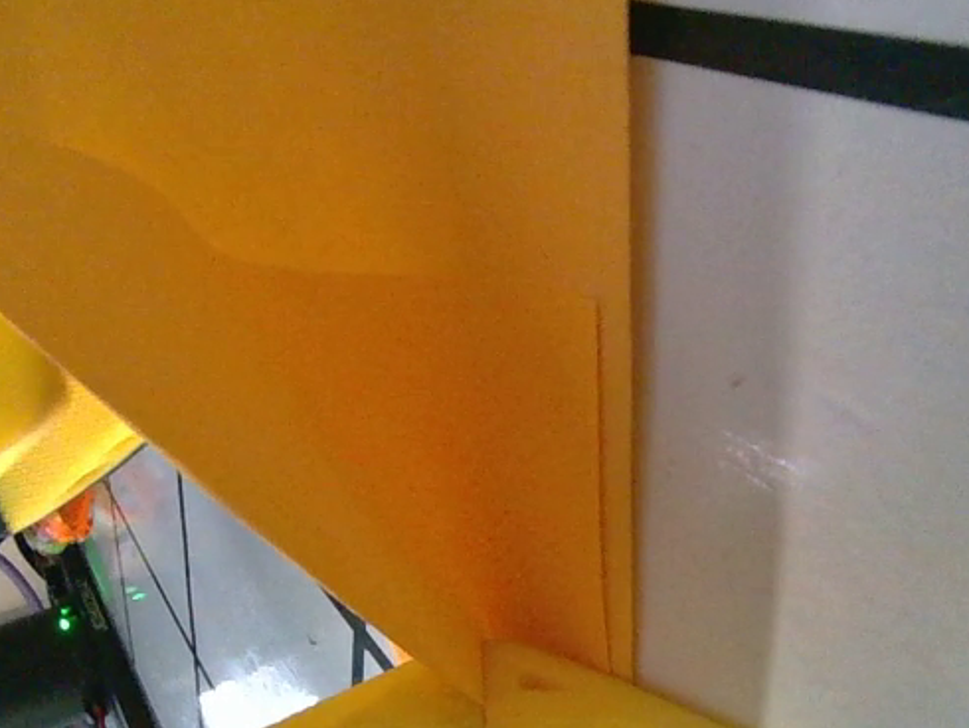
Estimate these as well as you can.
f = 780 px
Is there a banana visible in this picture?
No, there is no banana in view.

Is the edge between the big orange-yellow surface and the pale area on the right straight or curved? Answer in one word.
Straight

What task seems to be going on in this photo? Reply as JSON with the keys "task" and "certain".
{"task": "unclear, but something flat and orange-yellow is held or resting very close to the camera", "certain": false}

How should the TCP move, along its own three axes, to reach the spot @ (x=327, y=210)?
Left: 0.6 inches; up: 2.1 inches; forward: 0.3 inches.

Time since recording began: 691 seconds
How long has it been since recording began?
691 seconds

